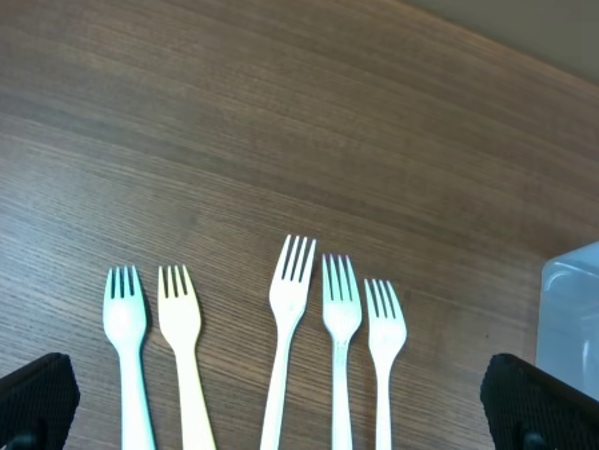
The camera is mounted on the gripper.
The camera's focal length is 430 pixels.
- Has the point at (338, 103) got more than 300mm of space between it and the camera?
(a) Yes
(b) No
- a
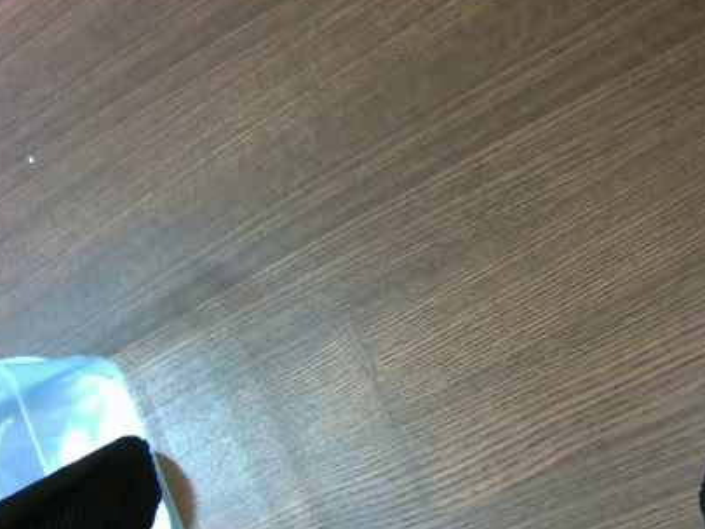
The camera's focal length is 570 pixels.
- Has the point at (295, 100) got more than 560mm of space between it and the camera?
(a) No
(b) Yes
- a
